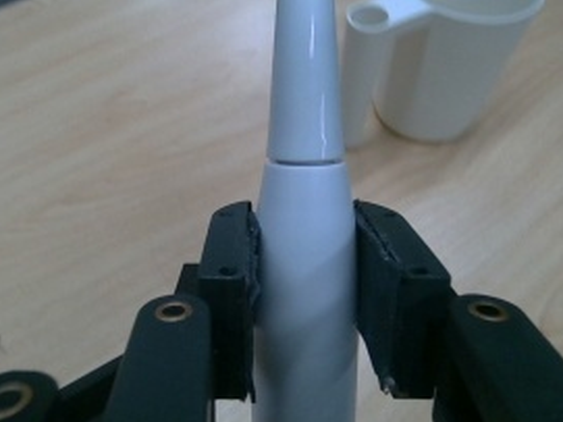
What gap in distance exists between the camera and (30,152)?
0.306 metres

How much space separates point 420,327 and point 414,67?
226 mm

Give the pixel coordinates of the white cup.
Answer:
(453,53)

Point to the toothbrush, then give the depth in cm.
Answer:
(304, 267), 9.1 cm

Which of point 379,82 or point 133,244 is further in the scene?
point 379,82

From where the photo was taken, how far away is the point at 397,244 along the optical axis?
86mm

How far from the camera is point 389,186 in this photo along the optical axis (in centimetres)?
29.6

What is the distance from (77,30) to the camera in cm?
37.8

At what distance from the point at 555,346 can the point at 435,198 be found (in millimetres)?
104

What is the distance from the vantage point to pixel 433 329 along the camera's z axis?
3.07 inches

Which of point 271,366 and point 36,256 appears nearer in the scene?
point 271,366

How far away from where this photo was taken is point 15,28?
1.241 feet

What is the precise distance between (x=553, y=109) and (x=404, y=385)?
32.5 cm

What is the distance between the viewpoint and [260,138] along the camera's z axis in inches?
12.46

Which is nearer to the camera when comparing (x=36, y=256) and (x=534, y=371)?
(x=534, y=371)

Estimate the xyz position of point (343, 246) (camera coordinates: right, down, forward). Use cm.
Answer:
(1.3, 0.7, 9.3)

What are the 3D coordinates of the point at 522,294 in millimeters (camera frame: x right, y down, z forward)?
(134, 46, 258)

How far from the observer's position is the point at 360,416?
0.221m

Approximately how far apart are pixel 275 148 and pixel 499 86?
0.313 metres
